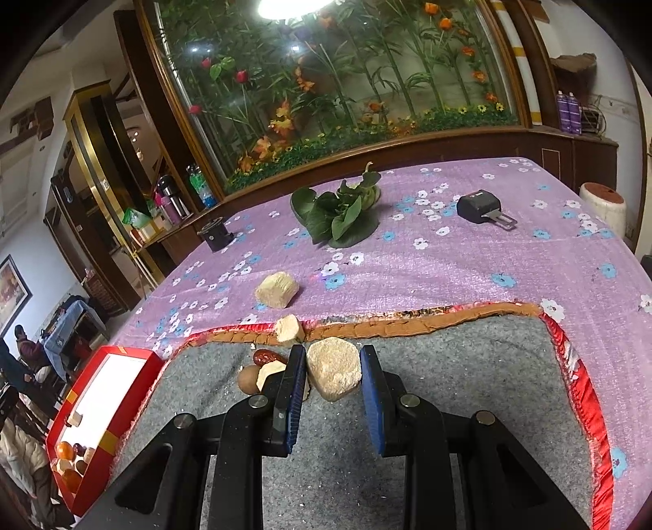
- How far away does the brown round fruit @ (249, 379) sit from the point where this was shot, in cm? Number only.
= 17.4
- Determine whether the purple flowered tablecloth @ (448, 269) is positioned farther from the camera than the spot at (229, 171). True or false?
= False.
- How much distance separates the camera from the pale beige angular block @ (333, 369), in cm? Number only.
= 10.8
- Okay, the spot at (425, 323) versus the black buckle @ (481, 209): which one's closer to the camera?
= spot at (425, 323)
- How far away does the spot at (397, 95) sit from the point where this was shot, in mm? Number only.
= 907
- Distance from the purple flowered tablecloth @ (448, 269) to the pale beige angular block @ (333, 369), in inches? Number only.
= 6.5
